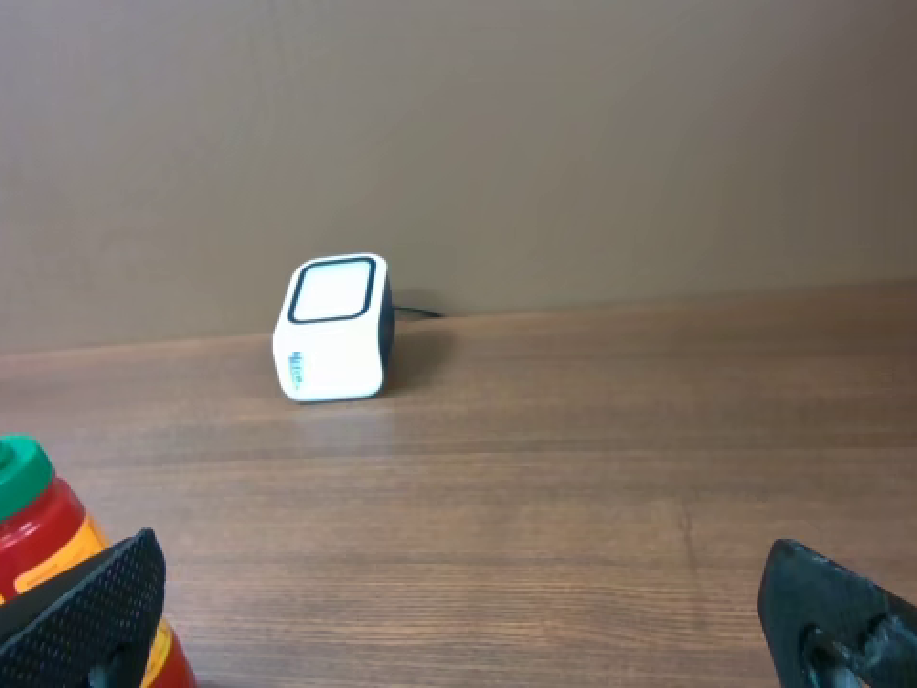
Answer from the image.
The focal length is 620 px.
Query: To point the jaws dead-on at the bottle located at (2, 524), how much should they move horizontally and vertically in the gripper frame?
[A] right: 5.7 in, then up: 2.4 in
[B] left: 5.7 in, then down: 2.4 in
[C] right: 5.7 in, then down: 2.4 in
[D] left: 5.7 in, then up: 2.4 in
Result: [B] left: 5.7 in, then down: 2.4 in
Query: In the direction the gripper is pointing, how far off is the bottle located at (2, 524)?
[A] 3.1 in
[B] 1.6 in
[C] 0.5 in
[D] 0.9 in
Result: [A] 3.1 in
